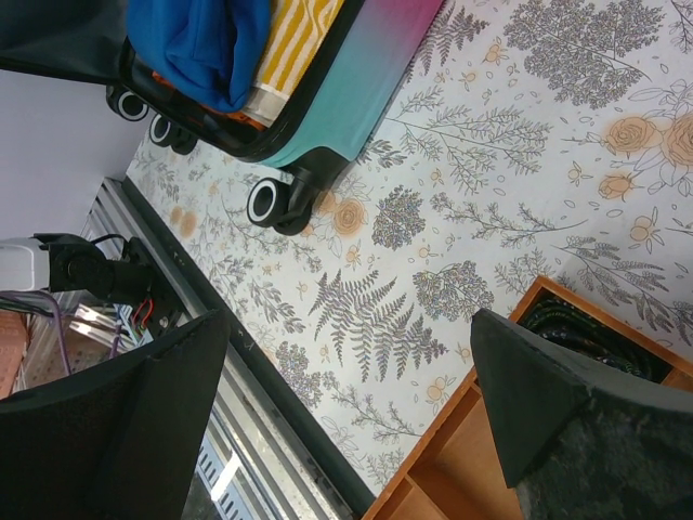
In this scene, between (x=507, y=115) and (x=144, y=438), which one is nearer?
(x=144, y=438)

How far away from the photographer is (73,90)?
0.705 metres

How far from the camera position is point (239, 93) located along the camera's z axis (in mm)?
423

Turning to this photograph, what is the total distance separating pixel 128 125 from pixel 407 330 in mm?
700

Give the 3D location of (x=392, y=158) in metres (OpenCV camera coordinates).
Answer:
(0.042, -0.106, 0.424)

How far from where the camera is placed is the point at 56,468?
2.53 inches

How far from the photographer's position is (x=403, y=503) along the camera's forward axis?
1.124 feet

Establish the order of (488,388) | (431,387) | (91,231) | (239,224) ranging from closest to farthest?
(488,388)
(431,387)
(239,224)
(91,231)

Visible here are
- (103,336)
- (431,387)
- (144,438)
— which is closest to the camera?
(144,438)

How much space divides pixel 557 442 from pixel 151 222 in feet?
2.351

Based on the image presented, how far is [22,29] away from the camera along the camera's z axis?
0.553 metres

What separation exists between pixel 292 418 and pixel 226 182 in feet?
1.063

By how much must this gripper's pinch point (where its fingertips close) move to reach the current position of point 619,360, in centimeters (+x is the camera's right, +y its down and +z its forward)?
(13.9, 3.0, 6.6)

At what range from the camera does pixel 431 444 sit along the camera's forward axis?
309mm

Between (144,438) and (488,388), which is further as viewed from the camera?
(488,388)

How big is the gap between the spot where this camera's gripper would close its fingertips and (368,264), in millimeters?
270

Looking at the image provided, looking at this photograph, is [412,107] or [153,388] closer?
[153,388]

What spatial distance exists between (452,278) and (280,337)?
206 millimetres

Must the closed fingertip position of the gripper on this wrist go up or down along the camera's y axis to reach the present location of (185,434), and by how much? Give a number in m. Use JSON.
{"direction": "down", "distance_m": 0.026}

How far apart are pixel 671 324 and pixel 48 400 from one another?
12.89 inches

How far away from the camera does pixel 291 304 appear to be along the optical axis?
469 millimetres

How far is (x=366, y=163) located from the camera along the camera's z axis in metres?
0.443

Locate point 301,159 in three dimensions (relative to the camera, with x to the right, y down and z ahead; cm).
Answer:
(-4.6, -10.0, 40.2)

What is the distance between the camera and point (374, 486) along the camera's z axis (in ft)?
1.221

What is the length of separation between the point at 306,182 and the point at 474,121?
6.71 inches

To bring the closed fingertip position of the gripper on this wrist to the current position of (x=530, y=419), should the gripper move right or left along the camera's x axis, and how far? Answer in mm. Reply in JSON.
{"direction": "right", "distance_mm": 43}

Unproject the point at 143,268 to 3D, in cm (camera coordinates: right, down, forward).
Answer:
(-30.6, 0.5, 62.4)
